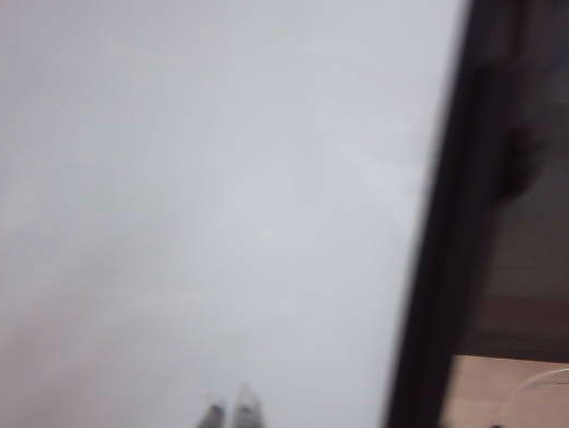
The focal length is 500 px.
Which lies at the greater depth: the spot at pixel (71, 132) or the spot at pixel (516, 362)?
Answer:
the spot at pixel (516, 362)
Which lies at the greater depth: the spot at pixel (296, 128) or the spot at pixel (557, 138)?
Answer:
the spot at pixel (557, 138)
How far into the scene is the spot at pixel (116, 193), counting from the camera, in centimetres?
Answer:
31.6 cm
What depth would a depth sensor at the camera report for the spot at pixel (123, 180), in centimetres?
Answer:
31.6 cm
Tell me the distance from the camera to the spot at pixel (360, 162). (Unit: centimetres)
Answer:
30.5 cm
